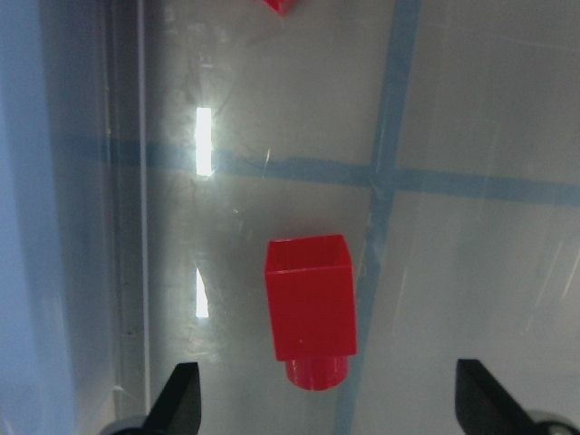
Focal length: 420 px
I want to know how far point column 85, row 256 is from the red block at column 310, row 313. 8.9 cm
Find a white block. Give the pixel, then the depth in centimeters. white block not found
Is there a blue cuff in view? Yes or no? no
